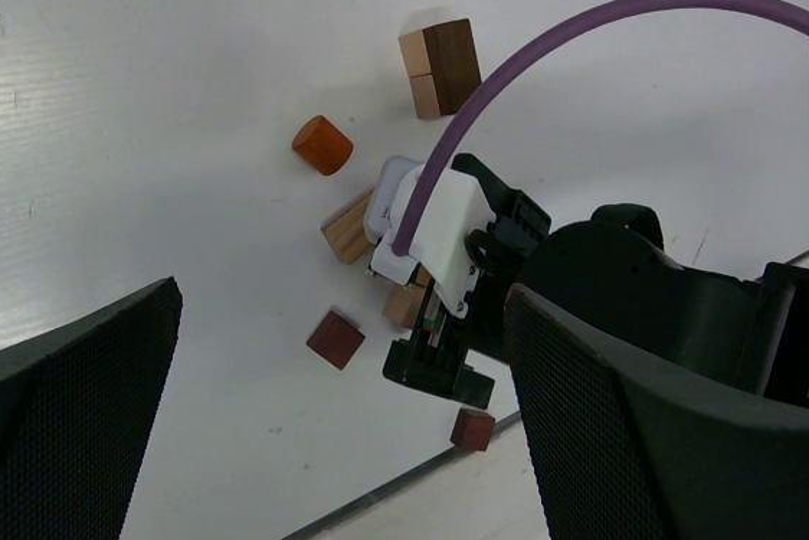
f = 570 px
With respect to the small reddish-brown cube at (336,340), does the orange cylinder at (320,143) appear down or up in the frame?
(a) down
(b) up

(b)

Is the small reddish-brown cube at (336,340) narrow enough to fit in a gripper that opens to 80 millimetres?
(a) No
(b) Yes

(b)

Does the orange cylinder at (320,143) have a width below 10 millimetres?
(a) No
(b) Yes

(a)

